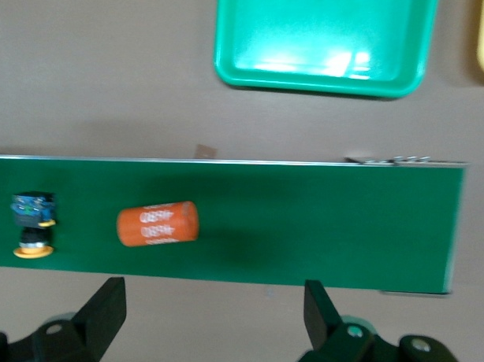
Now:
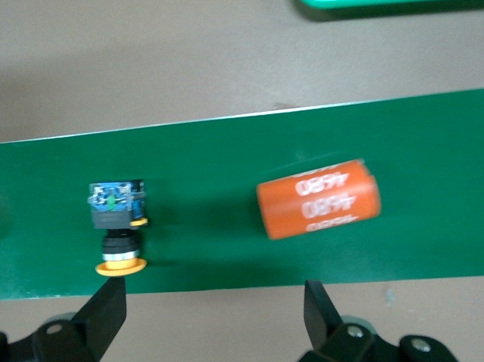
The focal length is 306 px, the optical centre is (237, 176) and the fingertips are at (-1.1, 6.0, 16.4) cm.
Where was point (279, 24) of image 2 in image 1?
[201, 85]
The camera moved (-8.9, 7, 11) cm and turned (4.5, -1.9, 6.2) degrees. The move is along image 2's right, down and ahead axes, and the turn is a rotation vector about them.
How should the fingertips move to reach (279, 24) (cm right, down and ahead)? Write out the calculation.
Match in image 1: (201, 85)
Lens distortion: small
With the camera's turn undone = (201, 85) rotated by (-4.5, 1.9, -6.2) degrees = (204, 115)
Parallax in y = 115 - 24 = 91 px
Pixels from centre = 115 - 176 = -61 px
Depth = (focal length * move down - pixels from centre * move ahead) / parallax = (306 * 7 - (-61) * 11) / 91 = (2142 - (-671)) / 91 = 2813 / 91 = 30.9 cm
Right of the camera ~ 4.2 cm
Down from the camera ~ -15.6 cm
From the fingertips = (right, down, depth) - fingertips = (4.2, -15.6, 30.9) - (-1.1, 6.0, 16.4) = (5.3, -21.6, 14.5) cm
Between the fingers? no
